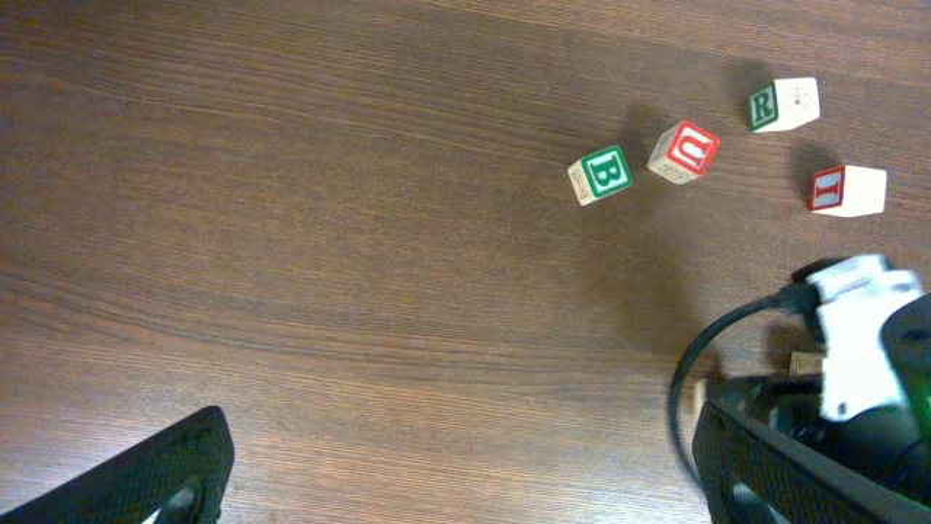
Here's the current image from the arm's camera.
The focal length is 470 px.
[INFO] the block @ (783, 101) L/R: Right
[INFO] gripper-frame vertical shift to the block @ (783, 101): Up 0.030 metres
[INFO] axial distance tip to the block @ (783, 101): 0.275 metres
